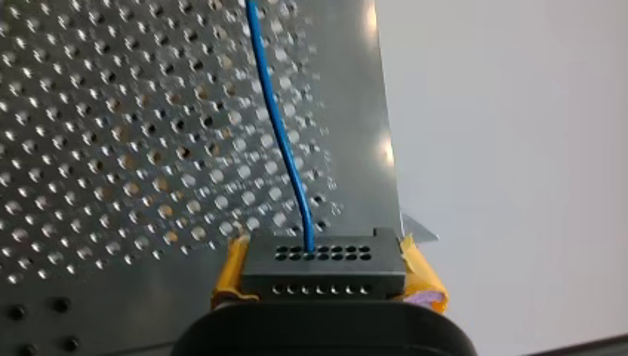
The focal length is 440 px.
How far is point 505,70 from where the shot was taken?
1.227 ft

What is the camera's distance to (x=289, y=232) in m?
0.331

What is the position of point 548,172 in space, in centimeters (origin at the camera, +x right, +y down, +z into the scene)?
(20.3, -1.5, 39.1)

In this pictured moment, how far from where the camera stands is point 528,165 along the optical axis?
0.387 metres

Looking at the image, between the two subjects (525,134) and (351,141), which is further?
(525,134)

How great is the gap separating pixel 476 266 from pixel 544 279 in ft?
0.223

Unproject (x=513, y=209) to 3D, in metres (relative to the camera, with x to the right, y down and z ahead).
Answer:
(0.172, 0.017, 0.391)

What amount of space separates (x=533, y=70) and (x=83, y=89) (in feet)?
1.151

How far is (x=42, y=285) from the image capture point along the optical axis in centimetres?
31.8

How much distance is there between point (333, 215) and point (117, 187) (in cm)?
15.6

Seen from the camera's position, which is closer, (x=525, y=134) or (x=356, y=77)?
(x=356, y=77)

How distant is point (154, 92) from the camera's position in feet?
1.025

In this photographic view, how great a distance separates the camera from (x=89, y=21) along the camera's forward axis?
30.3 centimetres

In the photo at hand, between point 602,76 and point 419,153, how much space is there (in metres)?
0.173

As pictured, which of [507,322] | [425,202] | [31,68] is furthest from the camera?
[507,322]

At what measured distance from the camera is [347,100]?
0.328m

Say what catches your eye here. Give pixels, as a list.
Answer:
- blue cable (285, 149)
- black connector (323, 261)

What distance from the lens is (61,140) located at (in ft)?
1.021
